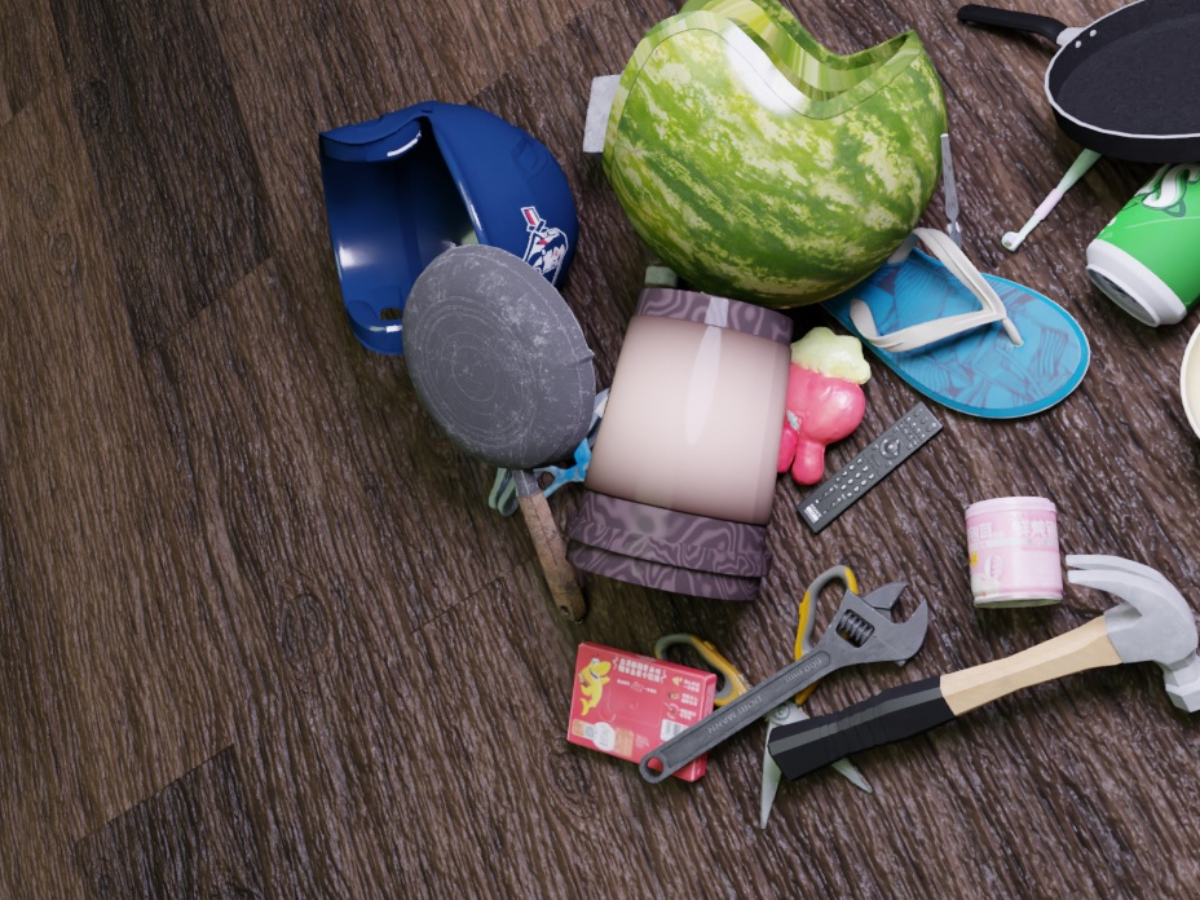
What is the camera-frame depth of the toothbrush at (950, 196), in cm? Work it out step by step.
Opposite edges: (945, 133), (956, 245)
True size across the view ≈ 8.7 cm
Size in the image = √((956 − 945)² + (245 − 133)²) = 113 px
Focal length ≈ 1190 px
Depth = focal length × true size / size in the image = 1190 × 8.7 / 113 = 91.6 cm
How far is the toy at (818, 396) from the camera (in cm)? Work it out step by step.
Opposite edges: (827, 327), (809, 485)
True size across the view ≈ 13.5 cm
Size in the image = √((827 − 809)² + (485 − 327)²) = 159 px
Depth = focal length × true size / size in the image = 1190 × 13.5 / 159 = 101.0 cm
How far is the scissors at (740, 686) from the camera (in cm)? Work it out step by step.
Opposite edges: (684, 634), (764, 828)
True size across the view ≈ 17.4 cm
Size in the image = √((764 − 684)² + (828 − 634)²) = 210 px
Depth = focal length × true size / size in the image = 1190 × 17.4 / 210 = 98.6 cm
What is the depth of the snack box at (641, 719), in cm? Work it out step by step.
Opposite edges: (574, 674), (713, 709)
True size across the view ≈ 12.3 cm
Size in the image = √((713 − 574)² + (709 − 674)²) = 143 px
Depth = focal length × true size / size in the image = 1190 × 12.3 / 143 = 102.4 cm
